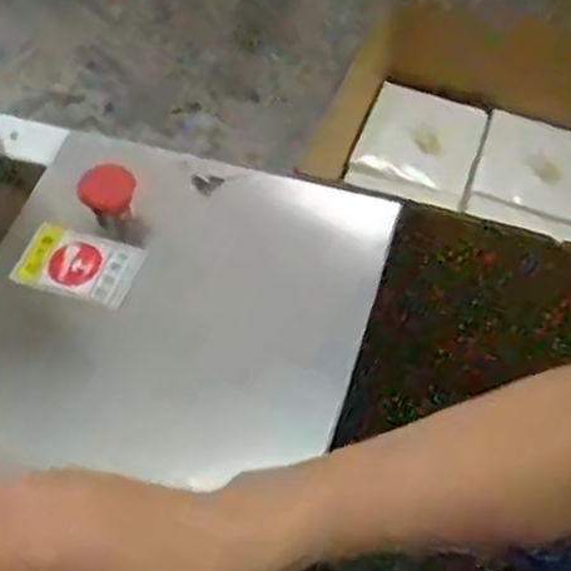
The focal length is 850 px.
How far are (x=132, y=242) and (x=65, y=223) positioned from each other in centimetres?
4.9

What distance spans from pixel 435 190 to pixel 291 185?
0.259 m

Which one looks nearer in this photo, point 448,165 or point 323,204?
point 323,204

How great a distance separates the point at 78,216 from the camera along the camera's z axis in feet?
2.028

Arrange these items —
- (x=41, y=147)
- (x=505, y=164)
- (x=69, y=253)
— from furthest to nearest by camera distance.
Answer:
(x=505, y=164)
(x=41, y=147)
(x=69, y=253)

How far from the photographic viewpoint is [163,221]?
0.635m

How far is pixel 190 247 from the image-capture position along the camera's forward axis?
64.4 centimetres

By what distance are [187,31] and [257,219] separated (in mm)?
151

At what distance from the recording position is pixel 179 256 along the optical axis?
2.115 feet

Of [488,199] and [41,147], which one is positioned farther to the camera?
[488,199]

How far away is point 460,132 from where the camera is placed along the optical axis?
0.869 meters

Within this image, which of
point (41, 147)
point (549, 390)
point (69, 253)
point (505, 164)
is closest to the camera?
point (549, 390)

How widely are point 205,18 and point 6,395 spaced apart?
30.8cm

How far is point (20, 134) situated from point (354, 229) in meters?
0.263

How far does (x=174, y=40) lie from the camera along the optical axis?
644 mm

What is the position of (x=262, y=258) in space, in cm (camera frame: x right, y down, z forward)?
(-1.8, -2.1, 65.2)

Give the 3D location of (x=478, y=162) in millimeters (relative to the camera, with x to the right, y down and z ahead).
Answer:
(193, -123, 838)

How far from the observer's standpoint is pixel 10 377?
609 mm

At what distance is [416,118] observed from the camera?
85.5 cm

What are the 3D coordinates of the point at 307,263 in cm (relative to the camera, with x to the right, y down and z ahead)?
(1.7, -1.7, 65.4)

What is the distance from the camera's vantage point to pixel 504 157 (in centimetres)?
84.9

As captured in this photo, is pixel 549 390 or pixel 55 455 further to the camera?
pixel 55 455

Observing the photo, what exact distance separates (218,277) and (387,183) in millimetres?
268
